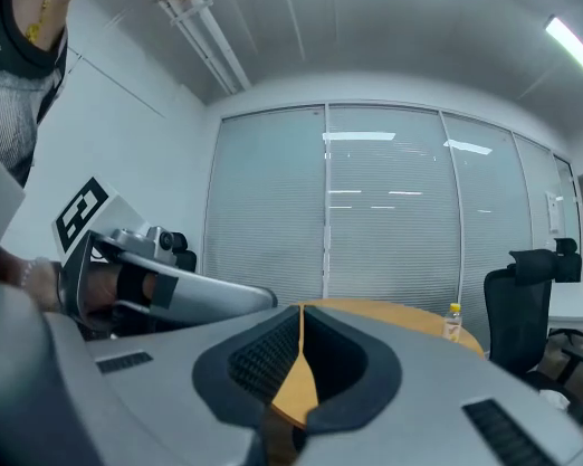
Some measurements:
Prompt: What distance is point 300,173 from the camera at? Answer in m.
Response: It's 1.30 m away.

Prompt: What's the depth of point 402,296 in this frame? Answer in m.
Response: It's 1.08 m away.

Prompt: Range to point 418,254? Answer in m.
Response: Somewhere near 1.07 m.

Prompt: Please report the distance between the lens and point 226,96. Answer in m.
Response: Looks like 1.51 m.

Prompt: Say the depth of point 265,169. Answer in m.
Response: Its depth is about 1.36 m.

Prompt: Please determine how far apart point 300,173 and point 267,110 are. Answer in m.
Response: ~0.76 m

